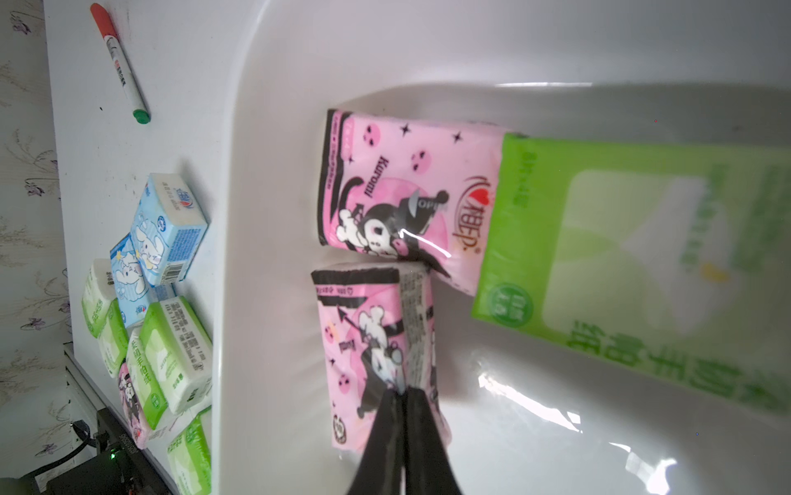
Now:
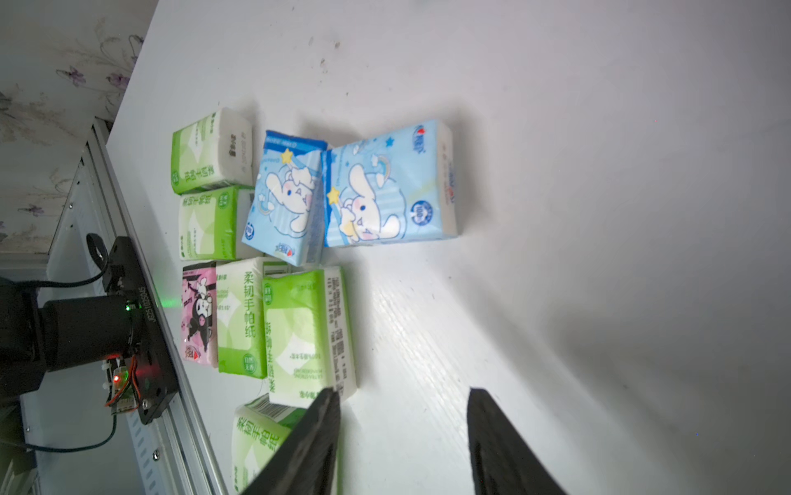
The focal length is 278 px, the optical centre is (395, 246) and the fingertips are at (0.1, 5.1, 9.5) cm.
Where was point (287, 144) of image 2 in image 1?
[116, 248]
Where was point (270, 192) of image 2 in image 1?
[120, 282]
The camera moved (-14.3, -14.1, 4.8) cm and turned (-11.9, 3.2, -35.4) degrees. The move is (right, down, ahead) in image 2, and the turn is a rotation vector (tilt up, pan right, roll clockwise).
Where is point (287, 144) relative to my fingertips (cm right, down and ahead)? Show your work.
In image 1: (116, 248)
Lens distortion: small
Corrected for the turn = (116, 248) rotated by (11.9, -3.2, 35.4) degrees = (134, -3)
Disparity in x = 134 - 287 = -153 px
Pixels from centre = 134 - 395 = -261 px
Depth = (focal length · move right - pixels from centre · move ahead) / disparity = (278 · (-14.3) - (-261) · 4.8) / (-153) = (-3975.4 - (-1252.8)) / (-153) = -2722.6 / (-153) = 17.8 cm
Right of the camera ≈ -6.9 cm
Down from the camera ≈ -6.1 cm
Offset = (right, down, depth) - fingertips = (-6.9, -6.1, 17.8) - (0.1, 5.1, 9.5) = (-7.0, -11.2, 8.3) cm
Would the fingertips close on that exact spot? no
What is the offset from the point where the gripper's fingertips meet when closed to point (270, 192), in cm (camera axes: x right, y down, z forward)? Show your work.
In image 1: (120, 282)
Lens distortion: small
Corrected for the turn = (120, 282) rotated by (11.9, -3.2, 35.4) degrees = (122, 36)
Disparity in y = 36 - 192 = -156 px
Pixels from centre = 36 - 246 = -210 px
Depth = (focal length · move down - pixels from centre · move ahead) / disparity = (278 · (-14.1) - (-210) · 4.8) / (-156) = (-3919.8 - (-1008)) / (-156) = -2911.8 / (-156) = 18.7 cm
Right of the camera ≈ -8.4 cm
Down from the camera ≈ -3.4 cm
Offset = (right, down, depth) - fingertips = (-8.4, -3.4, 18.7) - (0.1, 5.1, 9.5) = (-8.5, -8.5, 9.2) cm
Would the fingertips close on that exact spot? no
